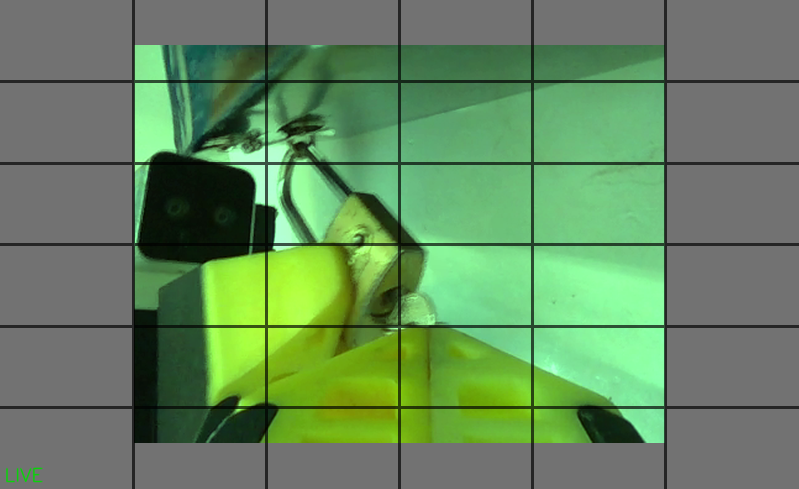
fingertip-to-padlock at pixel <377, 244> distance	2.5 cm.
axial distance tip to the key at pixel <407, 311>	1.4 cm.
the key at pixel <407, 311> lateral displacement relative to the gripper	Left 0.5 cm.
